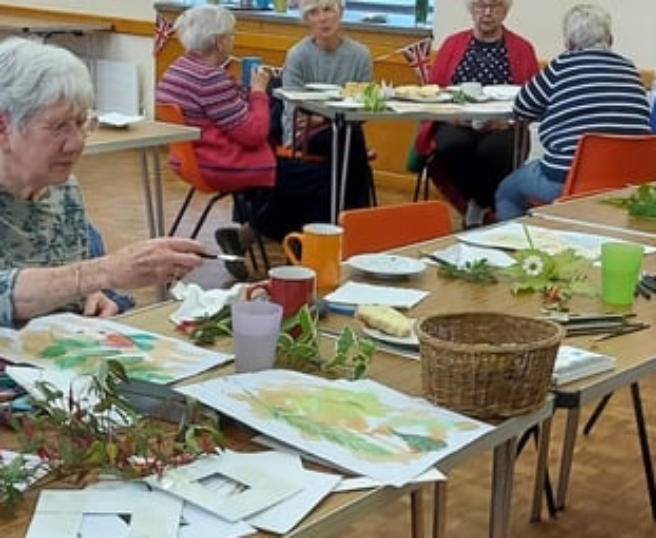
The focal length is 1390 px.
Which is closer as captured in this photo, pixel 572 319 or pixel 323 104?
pixel 572 319

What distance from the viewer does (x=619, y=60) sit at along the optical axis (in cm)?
501

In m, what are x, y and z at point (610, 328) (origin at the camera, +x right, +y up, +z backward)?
(0.48, -0.10, -2.37)

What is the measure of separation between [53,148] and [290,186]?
11.0 ft

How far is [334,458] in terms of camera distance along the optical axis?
66.7 inches

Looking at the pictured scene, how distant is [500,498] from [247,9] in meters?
6.54

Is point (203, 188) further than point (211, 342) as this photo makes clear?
Yes

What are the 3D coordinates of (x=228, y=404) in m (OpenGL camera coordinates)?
(-0.13, -0.18, -1.83)

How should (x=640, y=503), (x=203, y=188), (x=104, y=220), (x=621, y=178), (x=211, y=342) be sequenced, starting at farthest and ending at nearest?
(x=104, y=220) → (x=203, y=188) → (x=621, y=178) → (x=640, y=503) → (x=211, y=342)

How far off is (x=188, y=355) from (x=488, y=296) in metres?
0.71

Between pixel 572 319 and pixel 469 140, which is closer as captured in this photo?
pixel 572 319

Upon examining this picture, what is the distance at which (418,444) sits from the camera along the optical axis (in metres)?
1.77

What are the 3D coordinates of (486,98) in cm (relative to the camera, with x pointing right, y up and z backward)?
(66, 72, -587)

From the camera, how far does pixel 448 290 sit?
260 centimetres

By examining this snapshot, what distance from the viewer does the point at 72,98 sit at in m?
2.34

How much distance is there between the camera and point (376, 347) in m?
2.09

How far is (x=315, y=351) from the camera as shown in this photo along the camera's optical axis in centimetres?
205

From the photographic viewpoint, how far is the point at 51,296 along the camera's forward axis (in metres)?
2.21

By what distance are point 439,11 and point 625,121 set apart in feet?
8.85

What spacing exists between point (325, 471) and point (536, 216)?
1.76m

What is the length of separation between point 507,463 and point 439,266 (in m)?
0.72

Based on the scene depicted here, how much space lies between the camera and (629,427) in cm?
404

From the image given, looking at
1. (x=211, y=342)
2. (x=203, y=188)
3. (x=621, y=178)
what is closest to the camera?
(x=211, y=342)
